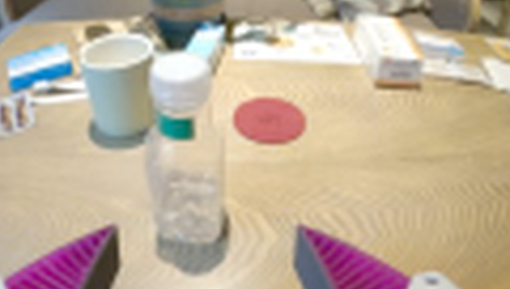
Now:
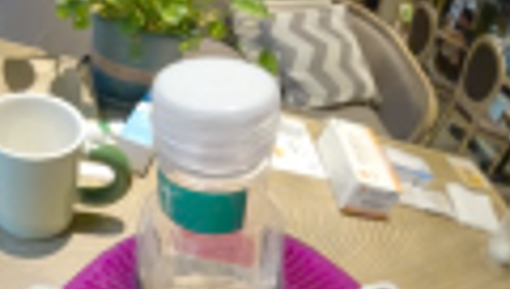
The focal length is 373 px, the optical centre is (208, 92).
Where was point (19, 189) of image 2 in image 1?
[115, 94]
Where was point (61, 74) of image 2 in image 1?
[133, 26]
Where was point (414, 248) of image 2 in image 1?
[447, 109]
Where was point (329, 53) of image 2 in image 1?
out of view
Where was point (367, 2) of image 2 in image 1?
out of view
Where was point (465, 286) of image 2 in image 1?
[501, 139]
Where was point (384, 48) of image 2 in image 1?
out of view
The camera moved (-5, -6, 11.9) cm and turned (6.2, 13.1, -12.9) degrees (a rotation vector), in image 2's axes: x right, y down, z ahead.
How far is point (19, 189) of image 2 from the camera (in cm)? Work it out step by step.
Match in image 1: (115, 94)
Lens distortion: too large to triangulate
Depth by eye ~ 23.8 cm
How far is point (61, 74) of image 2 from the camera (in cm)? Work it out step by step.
Match in image 1: (133, 26)
Lens distortion: too large to triangulate
Depth by eye ~ 45.4 cm
